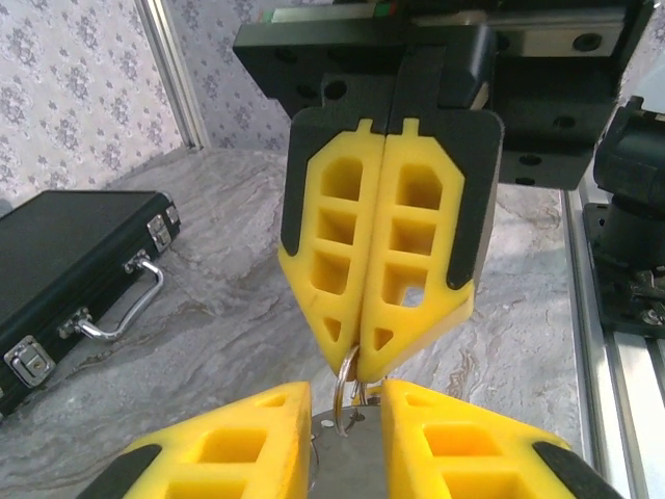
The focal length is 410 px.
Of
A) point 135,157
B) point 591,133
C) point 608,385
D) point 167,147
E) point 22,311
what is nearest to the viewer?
point 591,133

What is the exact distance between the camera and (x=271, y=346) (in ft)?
1.197

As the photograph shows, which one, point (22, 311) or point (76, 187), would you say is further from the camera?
point (76, 187)

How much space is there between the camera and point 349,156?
0.102 m

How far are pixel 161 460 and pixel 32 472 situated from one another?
1.082ft

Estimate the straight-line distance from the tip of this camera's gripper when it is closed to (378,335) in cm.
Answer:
1.9

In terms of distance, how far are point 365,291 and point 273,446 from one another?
47 millimetres

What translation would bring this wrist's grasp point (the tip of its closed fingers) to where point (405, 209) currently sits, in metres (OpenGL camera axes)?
(0.015, 0.045, -0.003)

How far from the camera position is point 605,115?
10.9 cm

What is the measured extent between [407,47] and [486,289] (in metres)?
0.332

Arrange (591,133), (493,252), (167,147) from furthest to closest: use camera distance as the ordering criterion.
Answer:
(167,147) > (493,252) > (591,133)

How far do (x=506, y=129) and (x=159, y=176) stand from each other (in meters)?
0.703

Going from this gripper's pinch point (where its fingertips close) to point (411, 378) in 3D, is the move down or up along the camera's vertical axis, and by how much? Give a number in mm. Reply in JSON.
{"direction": "down", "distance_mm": 66}

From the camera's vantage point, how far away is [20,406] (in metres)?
0.341

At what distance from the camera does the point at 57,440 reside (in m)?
0.312

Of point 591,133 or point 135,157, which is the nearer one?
point 591,133

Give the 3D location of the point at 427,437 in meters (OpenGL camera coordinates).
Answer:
(0.016, -0.032, -0.070)

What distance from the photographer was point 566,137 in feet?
0.396

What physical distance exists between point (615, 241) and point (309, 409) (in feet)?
1.306

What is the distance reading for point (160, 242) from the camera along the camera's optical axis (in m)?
0.492

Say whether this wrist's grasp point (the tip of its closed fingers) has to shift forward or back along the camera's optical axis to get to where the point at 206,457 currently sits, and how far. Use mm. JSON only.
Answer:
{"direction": "back", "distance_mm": 27}

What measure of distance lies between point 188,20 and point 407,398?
87.2 centimetres

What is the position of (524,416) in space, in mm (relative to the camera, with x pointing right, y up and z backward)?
(131, -117, -285)

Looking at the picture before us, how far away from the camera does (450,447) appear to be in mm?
73

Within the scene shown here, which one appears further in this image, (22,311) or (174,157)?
(174,157)

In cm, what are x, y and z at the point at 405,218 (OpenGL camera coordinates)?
(1.6, 0.7, -9.6)

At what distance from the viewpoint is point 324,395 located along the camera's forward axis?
0.318 m
